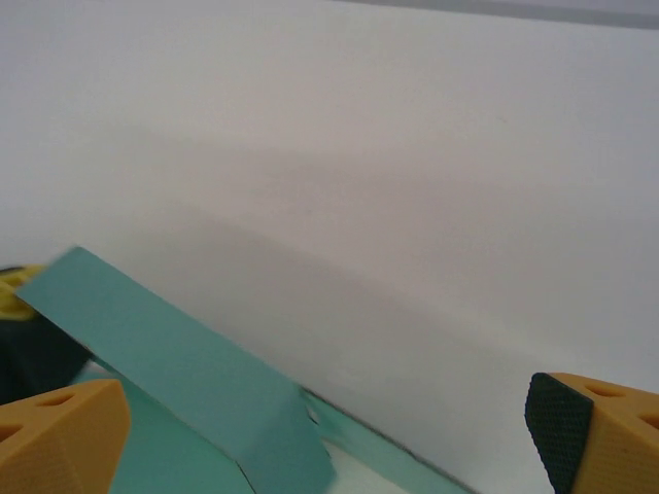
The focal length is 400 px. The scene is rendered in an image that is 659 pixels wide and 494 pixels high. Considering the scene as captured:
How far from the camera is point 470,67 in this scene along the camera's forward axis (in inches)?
13.78

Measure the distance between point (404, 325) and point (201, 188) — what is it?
0.20 metres

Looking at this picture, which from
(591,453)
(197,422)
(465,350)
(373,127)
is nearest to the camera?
(591,453)

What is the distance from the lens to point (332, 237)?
0.30 meters

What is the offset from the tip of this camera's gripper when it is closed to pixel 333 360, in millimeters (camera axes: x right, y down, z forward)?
(0, 40, 171)

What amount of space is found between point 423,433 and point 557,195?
0.19 meters

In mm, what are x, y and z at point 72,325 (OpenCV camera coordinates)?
(-114, 35, 175)

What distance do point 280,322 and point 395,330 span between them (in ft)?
0.26

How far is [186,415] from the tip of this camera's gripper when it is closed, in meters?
0.08

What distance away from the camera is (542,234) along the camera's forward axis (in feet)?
0.92

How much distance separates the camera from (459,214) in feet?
0.97

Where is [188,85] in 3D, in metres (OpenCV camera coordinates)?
(-0.137, -0.154, 0.385)

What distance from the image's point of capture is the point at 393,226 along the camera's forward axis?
0.977ft

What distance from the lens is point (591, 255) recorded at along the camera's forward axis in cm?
27.0

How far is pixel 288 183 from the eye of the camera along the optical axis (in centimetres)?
32.5

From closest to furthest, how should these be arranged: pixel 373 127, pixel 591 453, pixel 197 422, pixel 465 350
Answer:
pixel 591 453 < pixel 197 422 < pixel 465 350 < pixel 373 127

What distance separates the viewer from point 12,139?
38.6 centimetres

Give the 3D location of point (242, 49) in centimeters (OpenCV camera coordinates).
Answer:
(-8.8, -19.5, 39.6)

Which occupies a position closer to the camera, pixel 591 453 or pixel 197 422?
pixel 591 453

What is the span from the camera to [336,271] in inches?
11.40

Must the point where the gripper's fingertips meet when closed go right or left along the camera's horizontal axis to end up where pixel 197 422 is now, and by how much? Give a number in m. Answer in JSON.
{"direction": "left", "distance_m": 0.050}

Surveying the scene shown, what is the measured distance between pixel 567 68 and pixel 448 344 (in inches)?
10.19

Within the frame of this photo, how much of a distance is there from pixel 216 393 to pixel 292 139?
0.24 metres

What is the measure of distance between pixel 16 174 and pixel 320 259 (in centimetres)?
30.1

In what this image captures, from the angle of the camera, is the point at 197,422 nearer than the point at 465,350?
Yes

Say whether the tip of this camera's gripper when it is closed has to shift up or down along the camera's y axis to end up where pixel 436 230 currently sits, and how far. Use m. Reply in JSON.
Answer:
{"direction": "up", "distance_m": 0.047}

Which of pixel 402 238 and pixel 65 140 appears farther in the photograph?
pixel 65 140
